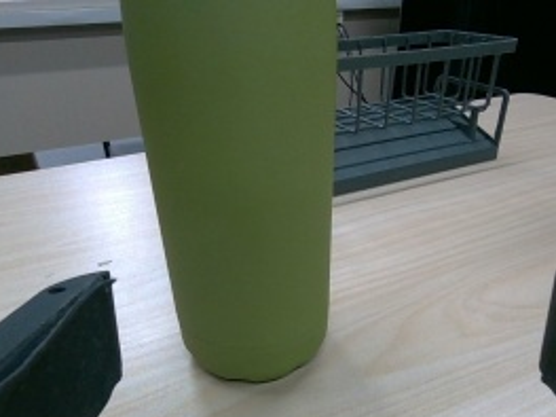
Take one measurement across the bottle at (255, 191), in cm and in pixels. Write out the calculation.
Physical size ≈ 6.5 cm
Endpoints: (153, 191), (330, 191)
Size in the image = 330 - 153 = 177 px
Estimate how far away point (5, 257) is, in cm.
29.7
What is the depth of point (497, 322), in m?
0.235
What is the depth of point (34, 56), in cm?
130.0
